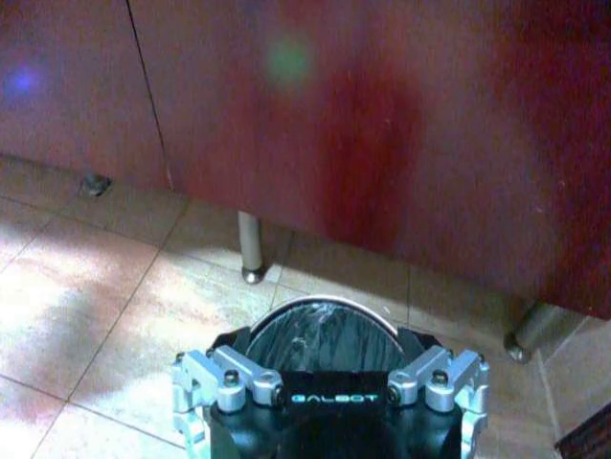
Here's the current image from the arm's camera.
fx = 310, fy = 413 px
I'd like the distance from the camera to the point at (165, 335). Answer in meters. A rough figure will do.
0.66 meters
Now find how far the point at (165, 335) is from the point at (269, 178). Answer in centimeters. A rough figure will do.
36 centimeters
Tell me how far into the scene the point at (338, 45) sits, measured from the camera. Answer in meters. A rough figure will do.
0.39 meters
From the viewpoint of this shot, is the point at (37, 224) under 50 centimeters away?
No
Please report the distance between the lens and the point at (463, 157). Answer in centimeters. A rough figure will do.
43 centimeters
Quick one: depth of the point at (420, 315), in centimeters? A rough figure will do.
72 centimeters
